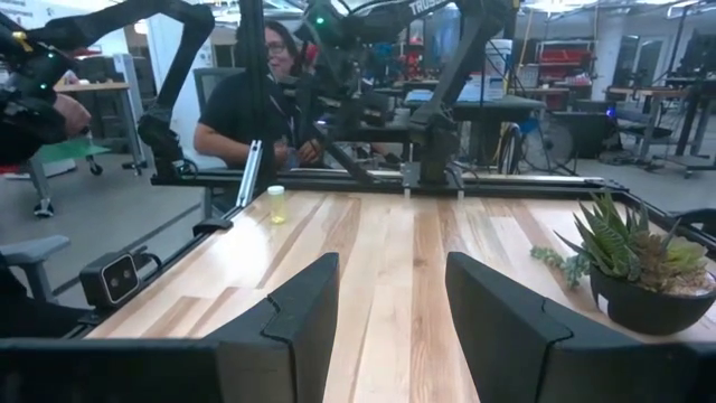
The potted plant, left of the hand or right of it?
right
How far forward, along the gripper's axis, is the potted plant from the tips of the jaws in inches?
7.7
